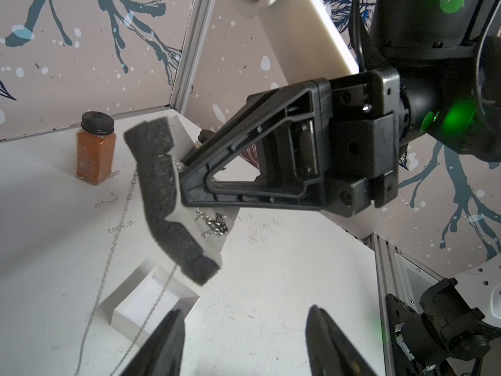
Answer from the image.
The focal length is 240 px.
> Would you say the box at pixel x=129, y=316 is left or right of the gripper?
left
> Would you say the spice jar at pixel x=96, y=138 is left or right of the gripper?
left
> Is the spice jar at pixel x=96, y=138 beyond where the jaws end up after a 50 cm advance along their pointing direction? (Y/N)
N.
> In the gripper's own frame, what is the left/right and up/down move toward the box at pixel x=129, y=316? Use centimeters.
It's 13.9 cm to the left and 16.9 cm down.
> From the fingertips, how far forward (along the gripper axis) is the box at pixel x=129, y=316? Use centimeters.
12.3 cm or so.
